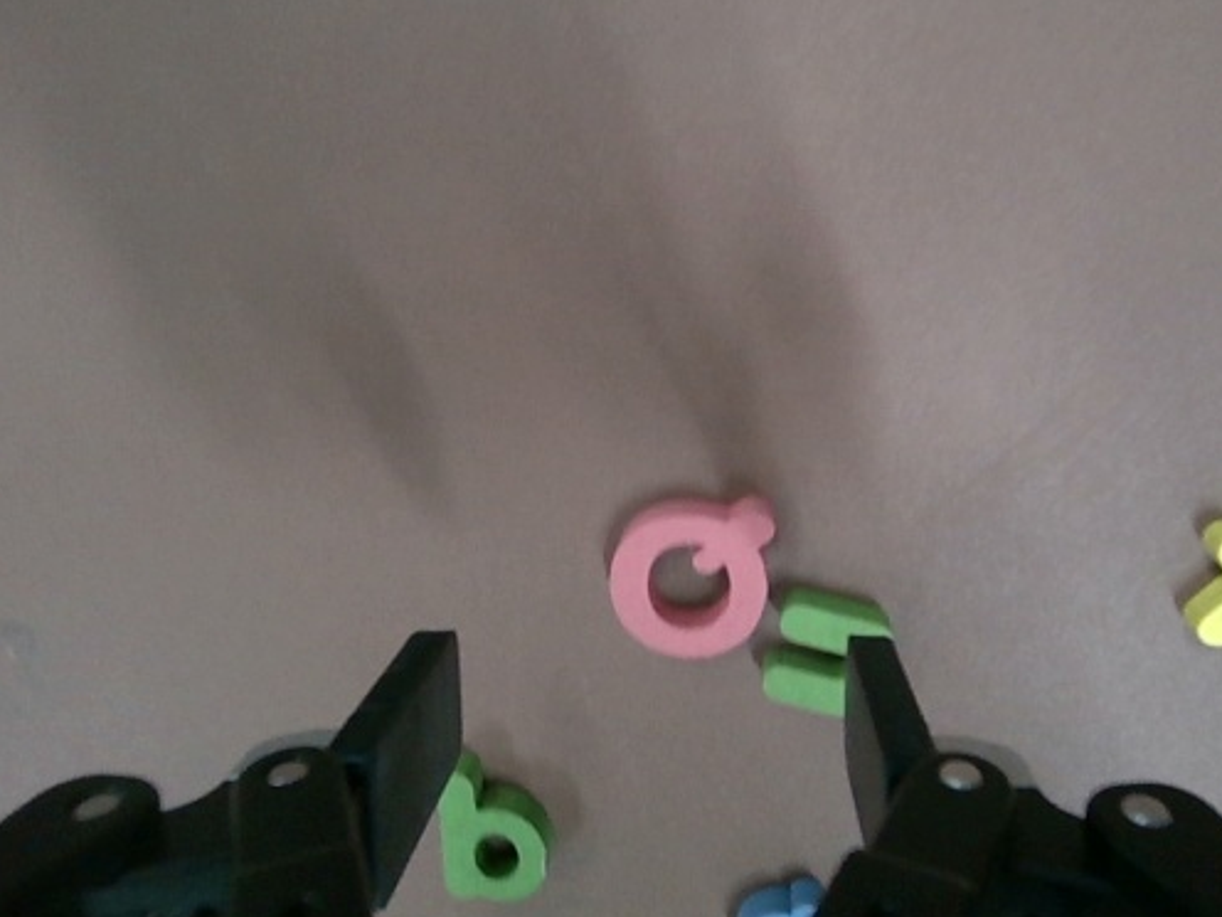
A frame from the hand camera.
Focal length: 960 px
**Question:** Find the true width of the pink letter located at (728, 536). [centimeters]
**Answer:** To grasp the pink letter located at (728, 536), the gripper must open about 3.2 cm.

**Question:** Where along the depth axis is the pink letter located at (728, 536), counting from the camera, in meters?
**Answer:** Along the camera's viewing axis, the pink letter located at (728, 536) is 0.193 m out.

